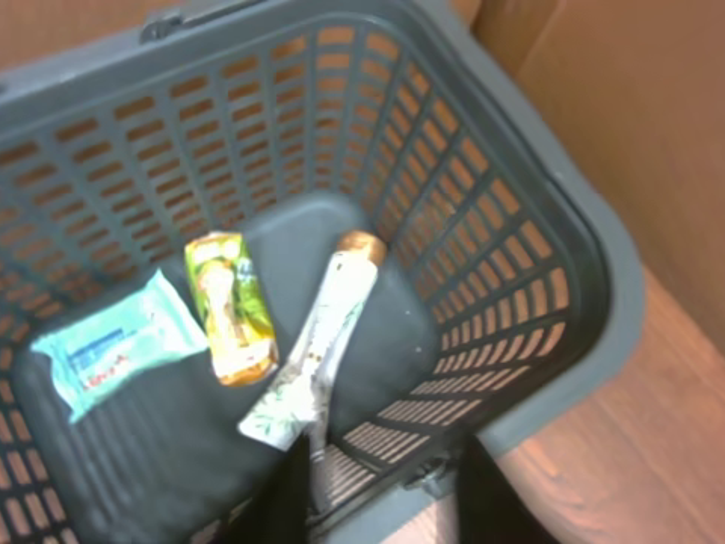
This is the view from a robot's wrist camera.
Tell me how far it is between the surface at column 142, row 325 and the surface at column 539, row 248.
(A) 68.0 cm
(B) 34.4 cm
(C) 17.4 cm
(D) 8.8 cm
B
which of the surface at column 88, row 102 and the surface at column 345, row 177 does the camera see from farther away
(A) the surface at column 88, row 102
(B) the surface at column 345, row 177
B
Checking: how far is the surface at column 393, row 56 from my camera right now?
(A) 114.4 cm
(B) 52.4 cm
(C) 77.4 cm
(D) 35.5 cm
D
